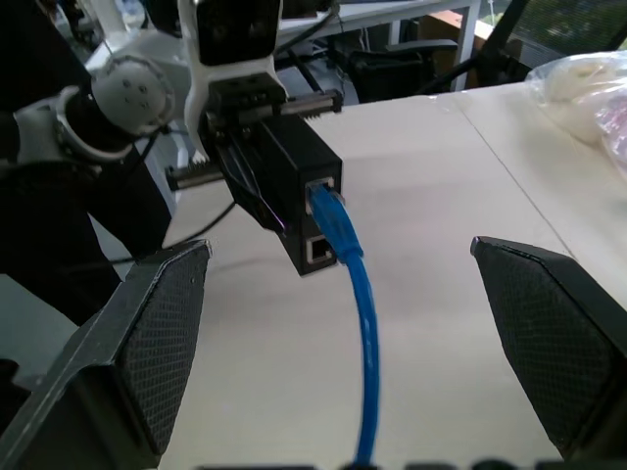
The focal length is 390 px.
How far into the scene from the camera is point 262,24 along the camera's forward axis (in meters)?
0.169

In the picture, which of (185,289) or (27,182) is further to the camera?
(27,182)

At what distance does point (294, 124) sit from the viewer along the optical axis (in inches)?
6.07

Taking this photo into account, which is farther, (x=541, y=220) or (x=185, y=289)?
(x=541, y=220)

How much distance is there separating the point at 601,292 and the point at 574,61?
1.992 ft

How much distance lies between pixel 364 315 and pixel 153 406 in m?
0.052

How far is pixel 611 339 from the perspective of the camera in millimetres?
60

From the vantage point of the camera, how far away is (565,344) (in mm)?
68

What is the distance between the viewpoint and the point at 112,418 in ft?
0.199

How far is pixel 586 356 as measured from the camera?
0.206 ft

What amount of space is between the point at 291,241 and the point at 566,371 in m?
0.101

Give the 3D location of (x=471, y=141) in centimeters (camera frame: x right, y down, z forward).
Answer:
(21.0, -11.8, 49.5)

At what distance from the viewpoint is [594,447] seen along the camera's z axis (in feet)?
0.206

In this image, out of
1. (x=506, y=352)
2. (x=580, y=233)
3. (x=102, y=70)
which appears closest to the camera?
(x=506, y=352)

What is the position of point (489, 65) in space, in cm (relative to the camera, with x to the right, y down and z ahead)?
(52.0, -48.4, 110.2)

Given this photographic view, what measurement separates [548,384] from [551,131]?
508mm

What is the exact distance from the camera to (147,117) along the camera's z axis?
0.272 metres
